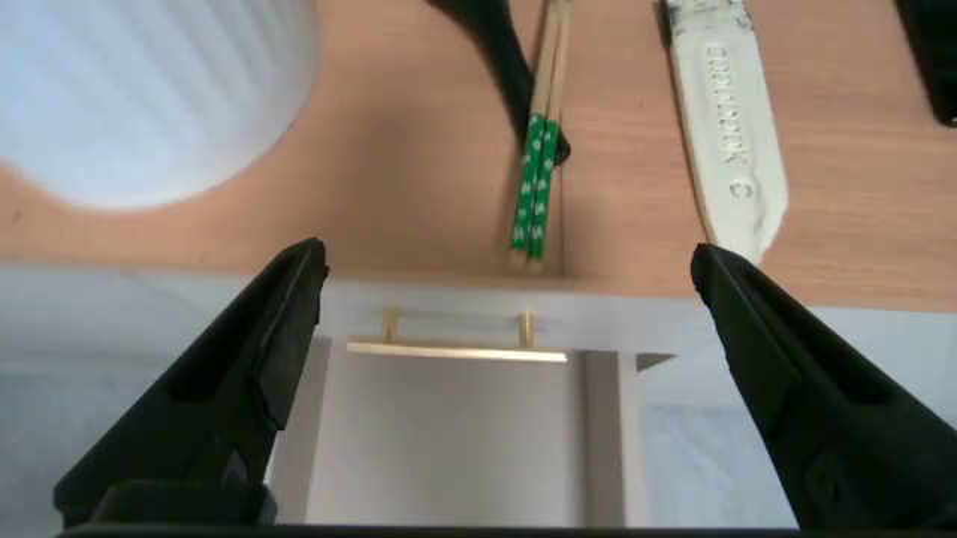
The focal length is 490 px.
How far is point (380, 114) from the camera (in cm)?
23.3
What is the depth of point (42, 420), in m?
0.901
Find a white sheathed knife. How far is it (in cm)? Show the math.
Location: (715, 59)
Edges: (685, 137), (772, 120)
Size in pixels = sqrt((772 - 685)^2 + (137 - 120)^2) = 89 px
Physical size: about 4.2 cm
Depth = focal length * physical size / size in pixels = 490 * 4.2 / 89 = 23.1 cm
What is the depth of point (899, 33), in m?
0.275
